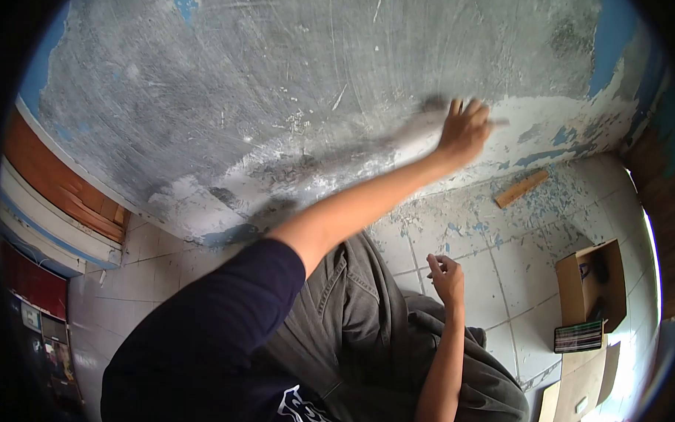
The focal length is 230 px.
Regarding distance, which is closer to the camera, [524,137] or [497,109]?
[497,109]

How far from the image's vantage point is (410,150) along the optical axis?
0.43m

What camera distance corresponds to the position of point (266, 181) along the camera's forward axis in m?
0.45

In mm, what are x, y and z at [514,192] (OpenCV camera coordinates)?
(532, -56, 537)

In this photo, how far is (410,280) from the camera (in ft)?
1.72

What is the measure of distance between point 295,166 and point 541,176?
76.4 cm

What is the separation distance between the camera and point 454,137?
11.50 inches

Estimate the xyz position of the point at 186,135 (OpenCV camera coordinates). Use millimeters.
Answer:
(-250, -122, 299)

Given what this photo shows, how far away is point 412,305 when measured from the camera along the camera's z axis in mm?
420

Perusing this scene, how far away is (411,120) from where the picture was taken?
358 millimetres

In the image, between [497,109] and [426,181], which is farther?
[497,109]

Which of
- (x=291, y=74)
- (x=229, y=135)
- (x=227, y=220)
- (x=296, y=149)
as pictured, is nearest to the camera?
(x=291, y=74)

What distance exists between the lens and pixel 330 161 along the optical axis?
43.2 centimetres

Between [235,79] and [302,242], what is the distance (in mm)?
227

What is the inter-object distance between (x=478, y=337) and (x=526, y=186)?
0.50 metres

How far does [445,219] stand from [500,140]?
0.26 metres

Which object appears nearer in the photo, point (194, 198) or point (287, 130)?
point (287, 130)

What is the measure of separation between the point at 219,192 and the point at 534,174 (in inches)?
35.99

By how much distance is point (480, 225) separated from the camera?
1.739 feet

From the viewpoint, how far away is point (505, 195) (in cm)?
53.8

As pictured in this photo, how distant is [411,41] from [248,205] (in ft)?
1.55

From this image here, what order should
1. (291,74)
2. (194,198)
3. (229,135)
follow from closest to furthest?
1. (291,74)
2. (229,135)
3. (194,198)

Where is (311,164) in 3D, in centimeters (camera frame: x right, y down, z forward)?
(-5.1, -8.9, 42.9)
